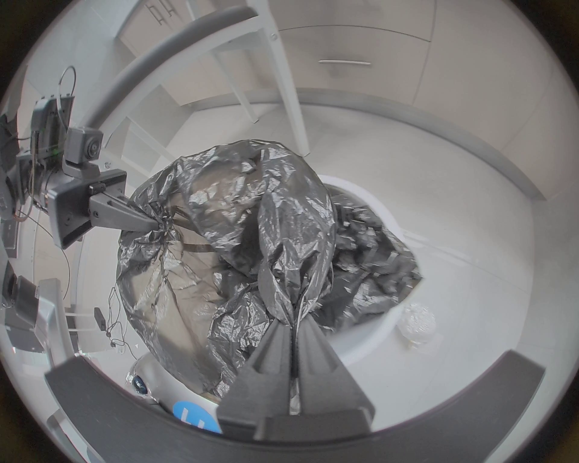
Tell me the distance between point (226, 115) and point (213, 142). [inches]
The distance is about 8.0in.
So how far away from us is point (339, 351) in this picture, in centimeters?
It's roughly 13.7cm from the lens.
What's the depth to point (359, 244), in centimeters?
14.8cm, roughly.
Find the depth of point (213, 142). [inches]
24.9in.
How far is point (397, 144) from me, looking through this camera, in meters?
I'd say 0.417m.
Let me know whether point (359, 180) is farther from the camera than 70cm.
no
